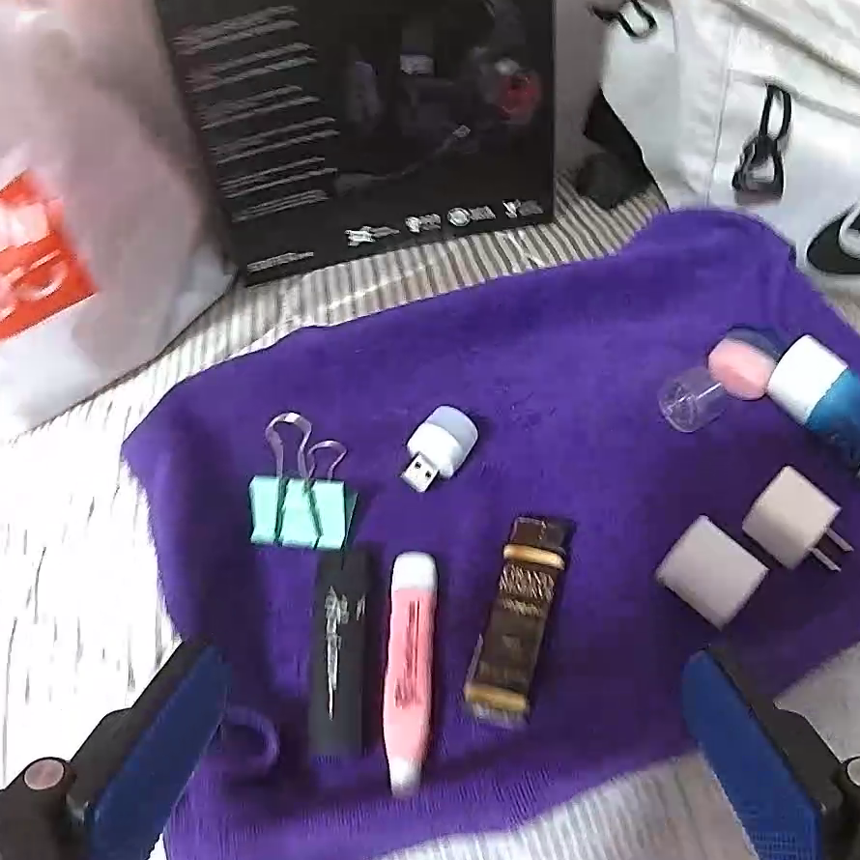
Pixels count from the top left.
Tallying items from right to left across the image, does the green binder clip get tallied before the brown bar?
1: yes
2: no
2
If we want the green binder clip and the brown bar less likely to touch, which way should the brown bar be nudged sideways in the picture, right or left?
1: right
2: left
1
